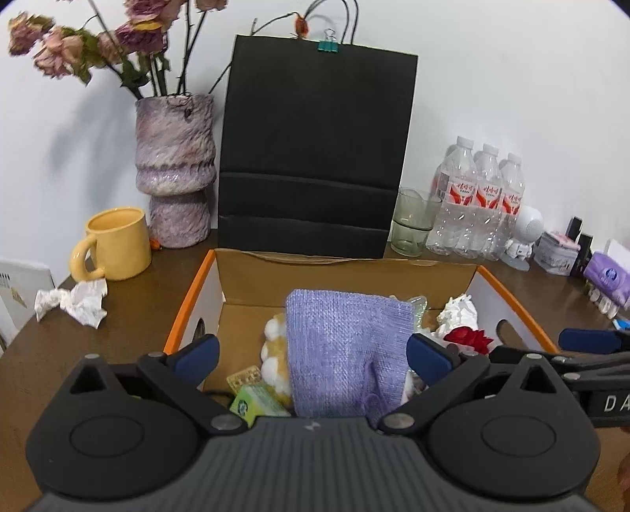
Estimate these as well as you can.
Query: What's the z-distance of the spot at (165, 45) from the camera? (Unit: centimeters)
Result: 25.4 centimeters
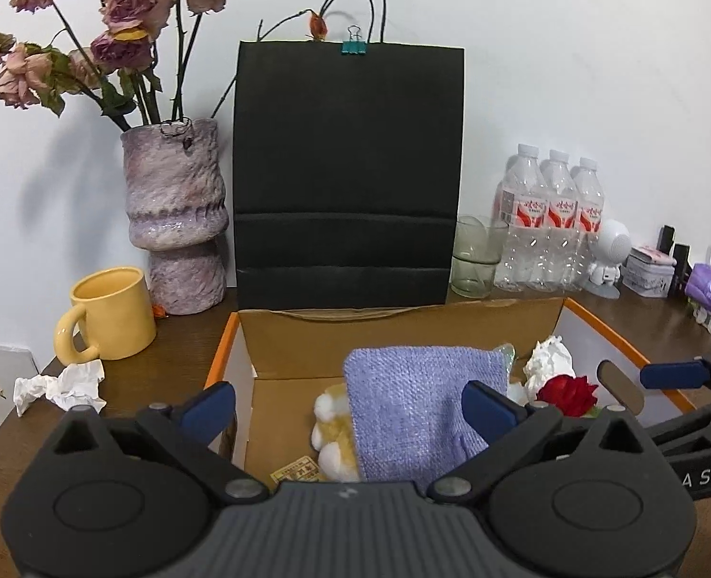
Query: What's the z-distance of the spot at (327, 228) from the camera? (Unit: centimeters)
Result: 39.4 centimeters
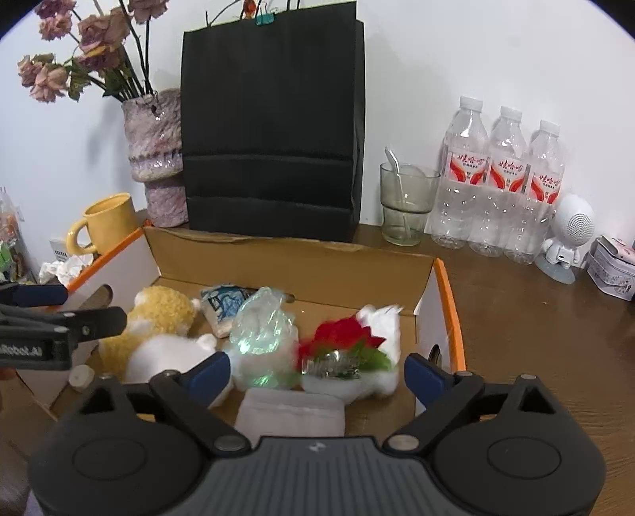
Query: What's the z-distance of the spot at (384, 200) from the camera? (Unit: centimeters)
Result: 39.5 centimeters
